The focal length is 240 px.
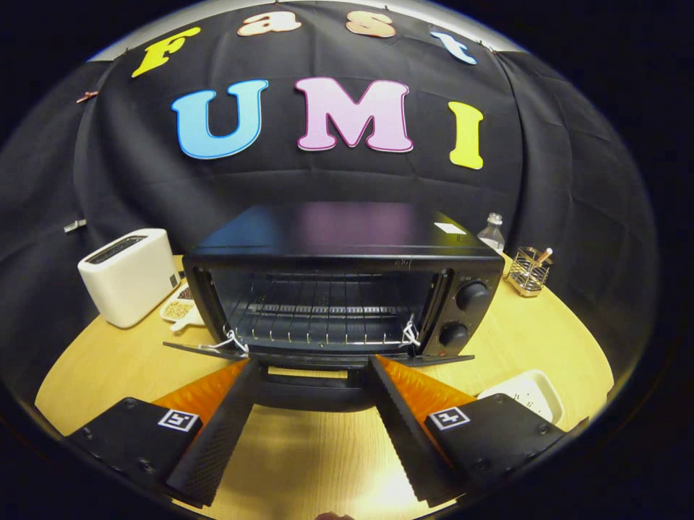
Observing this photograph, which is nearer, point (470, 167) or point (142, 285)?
point (142, 285)

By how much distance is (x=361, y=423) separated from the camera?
213 millimetres

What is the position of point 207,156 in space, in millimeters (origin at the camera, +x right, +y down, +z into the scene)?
(-426, -389, 587)

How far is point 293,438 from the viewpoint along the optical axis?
0.19 meters

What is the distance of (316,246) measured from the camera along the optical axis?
0.711ft

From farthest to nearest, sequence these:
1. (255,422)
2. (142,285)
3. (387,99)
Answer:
(387,99), (142,285), (255,422)

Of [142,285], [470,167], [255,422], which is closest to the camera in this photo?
[255,422]

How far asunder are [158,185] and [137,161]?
160mm

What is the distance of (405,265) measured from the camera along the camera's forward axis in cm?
20.3

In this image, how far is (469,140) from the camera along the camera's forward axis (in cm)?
68.5

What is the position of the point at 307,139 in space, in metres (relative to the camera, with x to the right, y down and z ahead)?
(-0.105, -0.421, 0.626)

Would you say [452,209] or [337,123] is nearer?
[337,123]

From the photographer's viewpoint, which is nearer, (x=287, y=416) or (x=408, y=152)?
(x=287, y=416)

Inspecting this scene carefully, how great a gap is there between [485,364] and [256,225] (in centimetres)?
40.0

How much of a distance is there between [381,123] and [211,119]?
53.9cm

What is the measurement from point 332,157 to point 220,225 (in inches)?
17.45

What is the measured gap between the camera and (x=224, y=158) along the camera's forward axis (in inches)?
23.81

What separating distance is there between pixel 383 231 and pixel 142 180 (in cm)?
86.0

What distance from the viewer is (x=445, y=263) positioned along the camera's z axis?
20.6 centimetres

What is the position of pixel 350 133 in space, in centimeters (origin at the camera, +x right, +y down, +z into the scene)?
(2.7, -44.6, 63.6)

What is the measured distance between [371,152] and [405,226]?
1.700ft

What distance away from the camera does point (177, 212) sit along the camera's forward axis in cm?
65.0

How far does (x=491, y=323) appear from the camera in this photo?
1.198 feet
